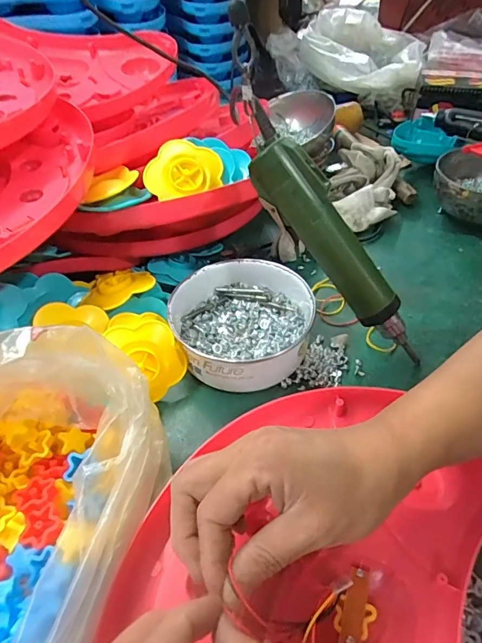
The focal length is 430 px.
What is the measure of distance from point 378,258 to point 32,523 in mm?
451

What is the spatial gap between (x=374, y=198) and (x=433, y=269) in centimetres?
13.9

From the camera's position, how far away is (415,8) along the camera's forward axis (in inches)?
33.10

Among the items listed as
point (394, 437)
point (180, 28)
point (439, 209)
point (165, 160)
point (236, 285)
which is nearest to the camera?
point (394, 437)

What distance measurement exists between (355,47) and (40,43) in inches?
22.20

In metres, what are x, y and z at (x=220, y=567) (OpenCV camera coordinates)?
(-0.010, 0.123, 0.214)

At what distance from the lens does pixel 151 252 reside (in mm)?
496

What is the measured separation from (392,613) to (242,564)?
4.64 inches

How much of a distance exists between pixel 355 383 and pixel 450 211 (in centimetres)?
30.1

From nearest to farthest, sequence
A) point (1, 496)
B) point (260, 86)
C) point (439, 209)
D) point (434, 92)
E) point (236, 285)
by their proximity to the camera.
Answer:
1. point (1, 496)
2. point (236, 285)
3. point (439, 209)
4. point (434, 92)
5. point (260, 86)

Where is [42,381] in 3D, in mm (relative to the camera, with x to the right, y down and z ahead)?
(-141, 43, 305)

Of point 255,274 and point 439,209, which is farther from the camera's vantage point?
point 439,209

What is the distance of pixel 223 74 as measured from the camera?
0.832 metres

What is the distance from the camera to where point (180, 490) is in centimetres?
23.4

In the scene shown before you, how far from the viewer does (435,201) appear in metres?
0.608

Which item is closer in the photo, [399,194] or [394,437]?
[394,437]

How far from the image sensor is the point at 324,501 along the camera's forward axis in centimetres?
21.3

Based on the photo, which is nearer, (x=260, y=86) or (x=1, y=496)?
(x=1, y=496)

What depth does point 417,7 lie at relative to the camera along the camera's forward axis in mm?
838

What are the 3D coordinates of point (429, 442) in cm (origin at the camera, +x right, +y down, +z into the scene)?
(10.4, 6.7, 23.6)

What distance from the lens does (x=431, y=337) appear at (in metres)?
0.449

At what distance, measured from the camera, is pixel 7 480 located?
29.6cm

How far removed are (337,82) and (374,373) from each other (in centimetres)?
63.4
